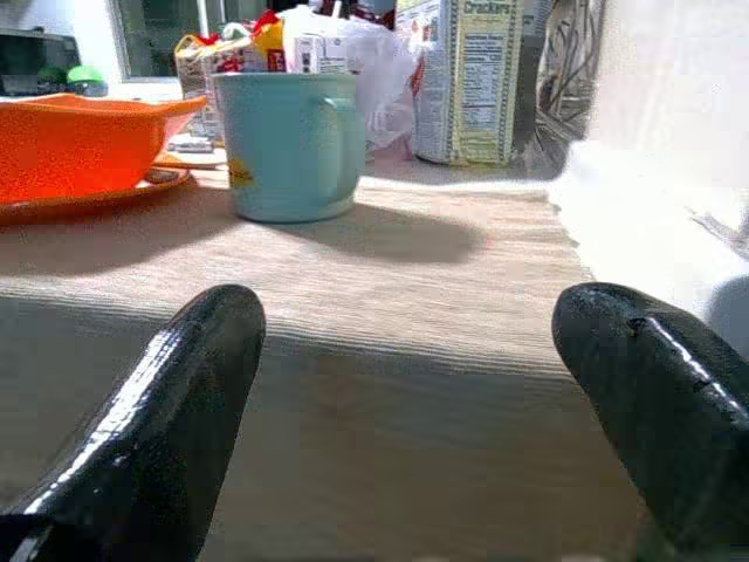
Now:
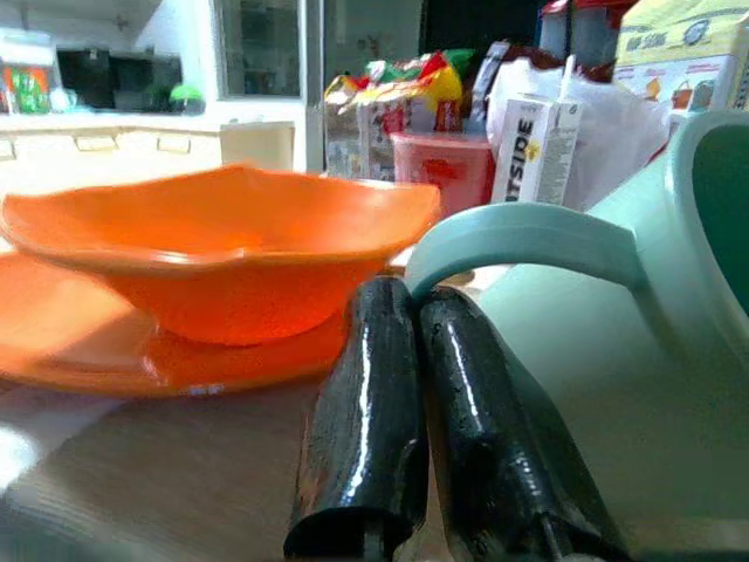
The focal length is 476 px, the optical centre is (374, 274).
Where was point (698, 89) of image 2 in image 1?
[432, 24]
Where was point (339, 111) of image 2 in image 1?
[189, 64]
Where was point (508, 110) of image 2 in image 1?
[295, 46]
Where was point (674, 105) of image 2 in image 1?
[423, 38]
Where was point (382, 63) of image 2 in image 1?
[234, 25]
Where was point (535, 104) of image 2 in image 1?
[308, 39]
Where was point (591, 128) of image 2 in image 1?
[358, 58]
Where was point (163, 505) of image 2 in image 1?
out of view
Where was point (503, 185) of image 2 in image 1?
hidden
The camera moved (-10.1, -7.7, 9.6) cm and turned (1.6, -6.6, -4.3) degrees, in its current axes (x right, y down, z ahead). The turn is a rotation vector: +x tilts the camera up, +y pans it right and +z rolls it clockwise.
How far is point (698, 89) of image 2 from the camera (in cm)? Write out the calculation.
Match in image 1: (432, 24)
Lens distortion: small
Corrected for the turn = (432, 24) rotated by (-1.6, 6.6, 4.3) degrees = (506, 42)
Parallax in x = 506 - 698 = -192 px
Pixels from centre = 506 - 374 = 132 px
Depth = (focal length * move right - pixels from centre * move ahead) / parallax = (476 * (-10.1) - 132 * 9.6) / (-192) = (-4807.6 - 1267.2) / (-192) = -6074.8 / (-192) = 31.6 cm
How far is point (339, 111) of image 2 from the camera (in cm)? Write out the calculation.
Match in image 1: (189, 64)
Lens distortion: small
Corrected for the turn = (189, 64) rotated by (-1.6, 6.6, 4.3) degrees = (266, 76)
Parallax in x = 266 - 339 = -73 px
Pixels from centre = 266 - 374 = -108 px
Depth = (focal length * move right - pixels from centre * move ahead) / parallax = (476 * (-10.1) - (-108) * 9.6) / (-73) = (-4807.6 - (-1036.8)) / (-73) = -3770.8 / (-73) = 51.7 cm
